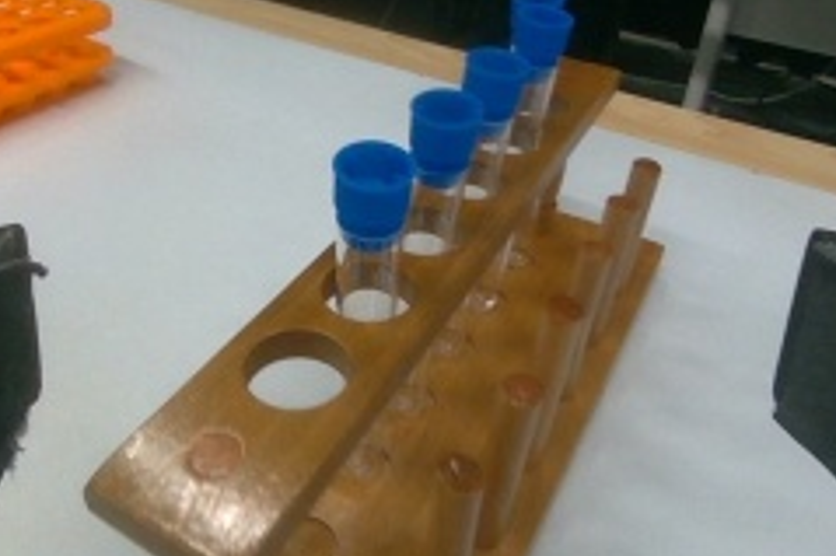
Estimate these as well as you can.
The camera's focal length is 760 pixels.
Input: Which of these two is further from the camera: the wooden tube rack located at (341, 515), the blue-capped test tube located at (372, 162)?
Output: wooden tube rack
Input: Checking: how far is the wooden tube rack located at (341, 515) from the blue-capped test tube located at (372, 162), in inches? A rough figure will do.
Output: 4
